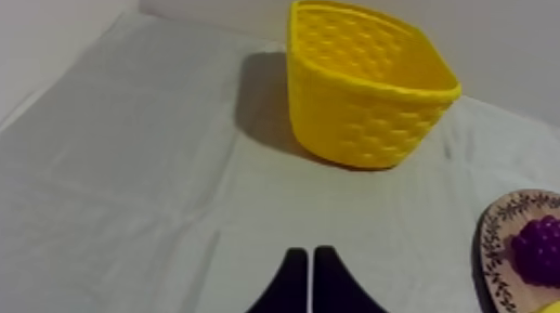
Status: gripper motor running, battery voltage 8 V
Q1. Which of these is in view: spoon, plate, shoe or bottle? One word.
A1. plate

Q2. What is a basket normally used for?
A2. holding or carrying things

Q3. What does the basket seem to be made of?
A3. plastic

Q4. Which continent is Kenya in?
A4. Africa

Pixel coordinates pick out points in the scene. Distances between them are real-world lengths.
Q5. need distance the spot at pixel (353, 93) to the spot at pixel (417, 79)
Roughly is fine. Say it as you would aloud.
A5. eighteen centimetres

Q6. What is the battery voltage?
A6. 8 V

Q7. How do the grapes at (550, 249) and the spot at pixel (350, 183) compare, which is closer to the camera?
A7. the grapes at (550, 249)

